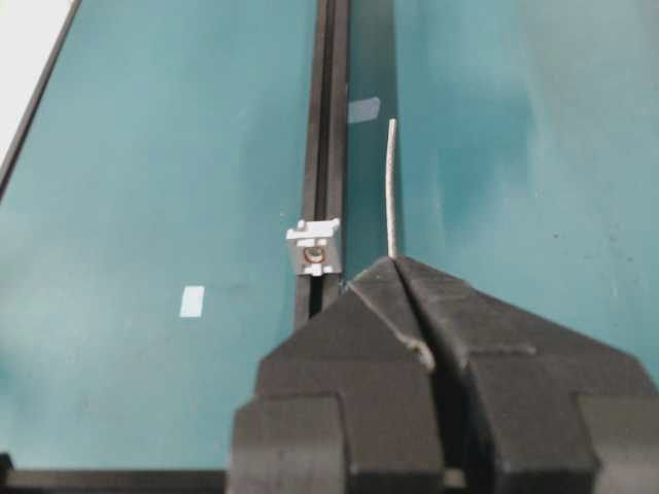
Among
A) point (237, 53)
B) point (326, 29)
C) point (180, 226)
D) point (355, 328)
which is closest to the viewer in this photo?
point (355, 328)

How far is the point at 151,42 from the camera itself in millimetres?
466

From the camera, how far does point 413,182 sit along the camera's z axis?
0.363 meters

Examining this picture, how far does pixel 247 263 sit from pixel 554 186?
164 millimetres

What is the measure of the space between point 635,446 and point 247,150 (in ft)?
1.118

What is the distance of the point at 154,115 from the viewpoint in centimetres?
42.1

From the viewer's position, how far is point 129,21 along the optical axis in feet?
1.594

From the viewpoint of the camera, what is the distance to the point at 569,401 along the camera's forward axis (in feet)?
0.253

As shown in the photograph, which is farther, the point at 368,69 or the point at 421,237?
the point at 368,69

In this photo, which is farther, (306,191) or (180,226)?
(180,226)

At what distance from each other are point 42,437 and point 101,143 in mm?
188

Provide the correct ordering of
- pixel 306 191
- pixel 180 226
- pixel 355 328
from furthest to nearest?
pixel 180 226 > pixel 306 191 > pixel 355 328

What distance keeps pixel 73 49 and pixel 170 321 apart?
0.821 ft

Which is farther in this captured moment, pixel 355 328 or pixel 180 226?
pixel 180 226

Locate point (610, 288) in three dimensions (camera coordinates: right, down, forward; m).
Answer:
(0.132, 0.015, 0.309)

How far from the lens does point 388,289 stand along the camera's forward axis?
0.124 metres

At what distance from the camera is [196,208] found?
1.217 feet

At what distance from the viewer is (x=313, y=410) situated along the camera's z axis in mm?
75

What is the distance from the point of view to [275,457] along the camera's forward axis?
0.070 m

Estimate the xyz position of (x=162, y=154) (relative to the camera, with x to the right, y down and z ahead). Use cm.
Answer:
(-9.7, -6.1, 39.9)

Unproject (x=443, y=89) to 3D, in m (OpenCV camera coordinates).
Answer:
(0.071, -0.101, 0.403)

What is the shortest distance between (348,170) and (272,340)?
0.367 feet

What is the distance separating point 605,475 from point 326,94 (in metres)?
0.315
